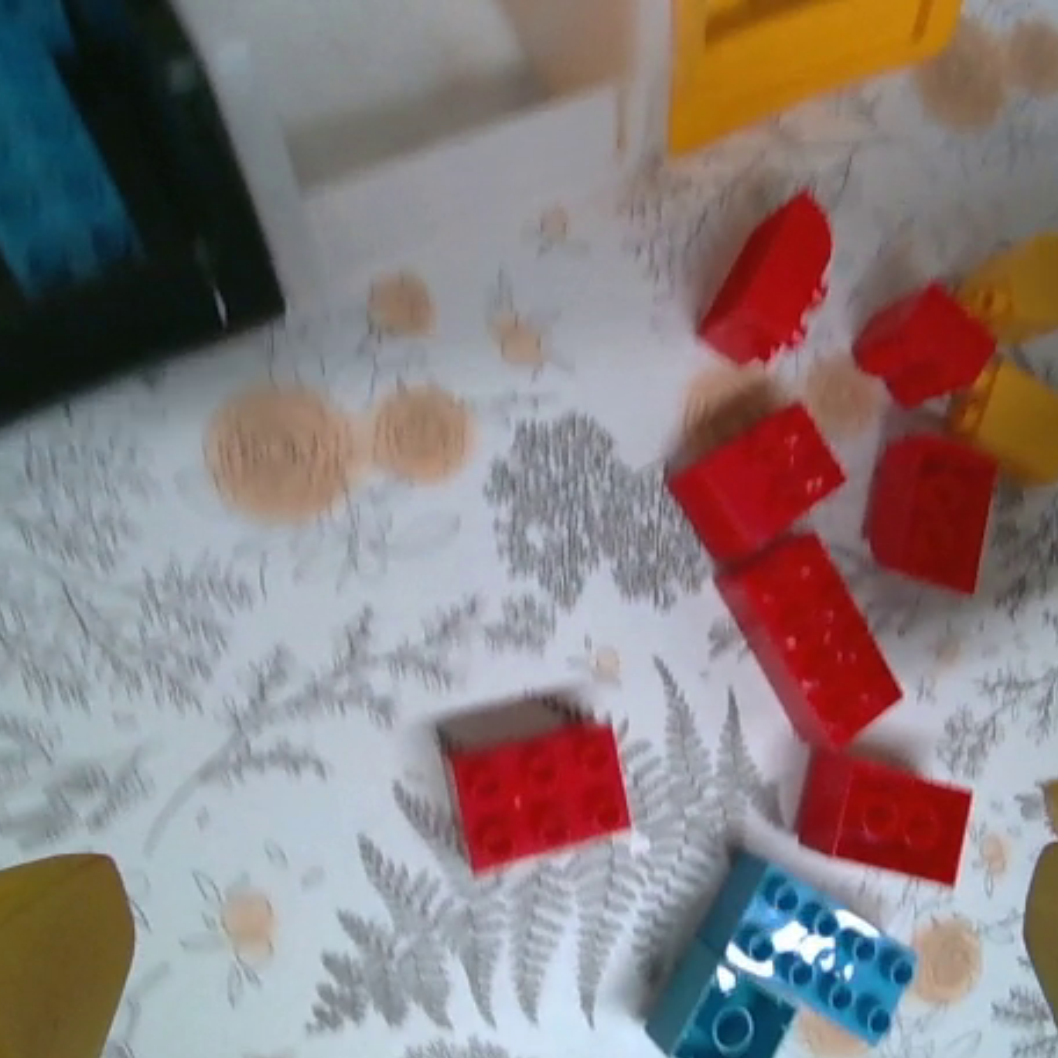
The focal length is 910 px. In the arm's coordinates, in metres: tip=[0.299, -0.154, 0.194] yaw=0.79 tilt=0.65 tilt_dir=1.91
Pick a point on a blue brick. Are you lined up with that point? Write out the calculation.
Blue brick: at (715, 1022)
Going straight down, the gripper lands at: (385, 751)
Error right in the picture ≈ 0.094 m
Error up in the picture ≈ -0.081 m
Picture right, in the arm's axes = (cos(yaw), sin(yaw)) = (cos(0.79), sin(0.79)) = (0.704, 0.710)
Picture up, in the arm's axes = (-sin(yaw), cos(yaw)) = (-0.710, 0.704)
Move = error right * picture right + error up * picture up = 0.094 * (0.704, 0.710) + (-0.081) * (-0.710, 0.704) = (0.124, 0.010) m
Goal = tip + move = (0.299, -0.154) + (0.124, 0.010) = (0.423, -0.144) m
Length of the move = sqrt(0.124^2 + 0.010^2) = 0.124 m
Lined up (within 0.02 m)? 0.124 >= 0.02, so no
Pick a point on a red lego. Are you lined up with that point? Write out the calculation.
Red lego: at (776, 279)
Going straight down, the gripper lands at: (385, 751)
Error right in the picture ≈ 0.112 m
Error up in the picture ≈ 0.139 m
Picture right, in the arm's axes = (cos(yaw), sin(yaw)) = (cos(0.79), sin(0.79)) = (0.704, 0.710)
Picture up, in the arm's axes = (-sin(yaw), cos(yaw)) = (-0.710, 0.704)
Move = error right * picture right + error up * picture up = 0.112 * (0.704, 0.710) + 0.139 * (-0.710, 0.704) = (-0.020, 0.177) m
Goal = tip + move = (0.299, -0.154) + (-0.020, 0.177) = (0.279, 0.023) m
Length of the move = sqrt((-0.020)^2 + 0.177^2) = 0.178 m
Lined up (within 0.02 m)? 0.178 >= 0.02, so no
